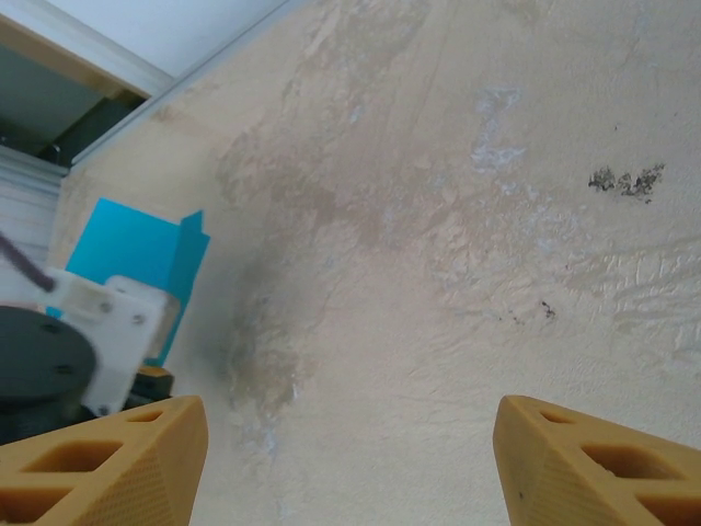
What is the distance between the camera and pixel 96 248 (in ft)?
1.07

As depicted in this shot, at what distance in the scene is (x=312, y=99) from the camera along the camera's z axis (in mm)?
377

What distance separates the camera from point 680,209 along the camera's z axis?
0.20 meters

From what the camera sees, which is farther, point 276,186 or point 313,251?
point 276,186

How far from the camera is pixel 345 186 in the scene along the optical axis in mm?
329

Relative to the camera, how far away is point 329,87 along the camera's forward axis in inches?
14.45

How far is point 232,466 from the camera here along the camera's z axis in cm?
33.7

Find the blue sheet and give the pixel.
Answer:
(133, 247)

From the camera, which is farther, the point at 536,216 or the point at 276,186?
the point at 276,186

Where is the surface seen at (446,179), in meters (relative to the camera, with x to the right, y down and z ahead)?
(0.063, -0.052, 0.277)

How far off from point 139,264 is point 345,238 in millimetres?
158

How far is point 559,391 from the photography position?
211 mm

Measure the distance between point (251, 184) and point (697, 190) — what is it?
328 mm

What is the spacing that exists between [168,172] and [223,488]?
35.3 cm

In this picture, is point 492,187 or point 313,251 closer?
point 492,187

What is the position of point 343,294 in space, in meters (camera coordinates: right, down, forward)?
(-0.003, 0.024, 0.308)

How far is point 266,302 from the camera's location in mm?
354

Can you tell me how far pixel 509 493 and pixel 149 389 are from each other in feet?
0.82
